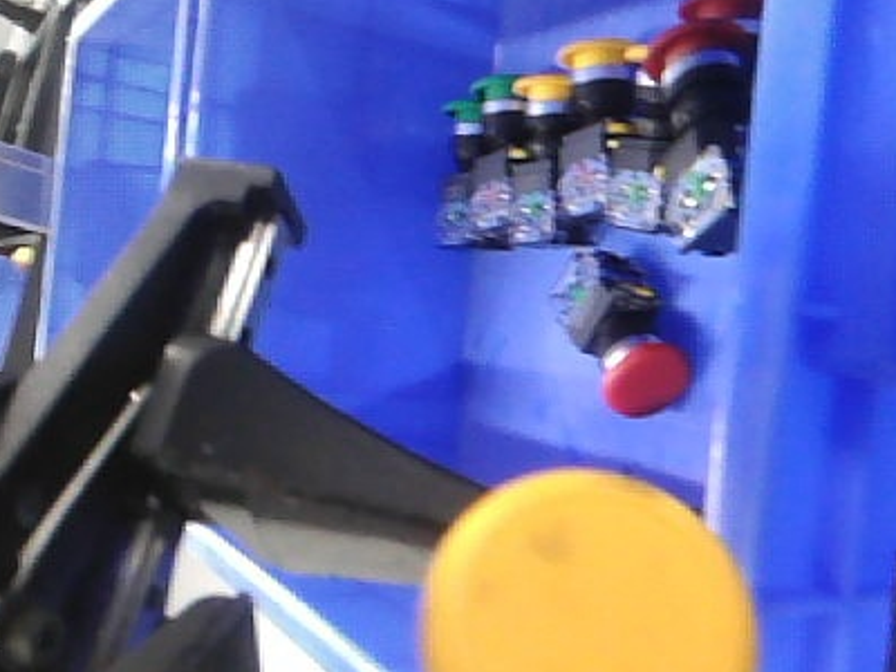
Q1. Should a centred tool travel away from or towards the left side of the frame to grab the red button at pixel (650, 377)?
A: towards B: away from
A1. B

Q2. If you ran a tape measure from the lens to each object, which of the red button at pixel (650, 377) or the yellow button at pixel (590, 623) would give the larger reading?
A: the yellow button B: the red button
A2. B

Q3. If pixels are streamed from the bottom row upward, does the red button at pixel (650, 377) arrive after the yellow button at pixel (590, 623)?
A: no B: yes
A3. B

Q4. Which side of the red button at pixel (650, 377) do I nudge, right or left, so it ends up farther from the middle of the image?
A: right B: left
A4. B

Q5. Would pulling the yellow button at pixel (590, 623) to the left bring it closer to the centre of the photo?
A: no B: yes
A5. B

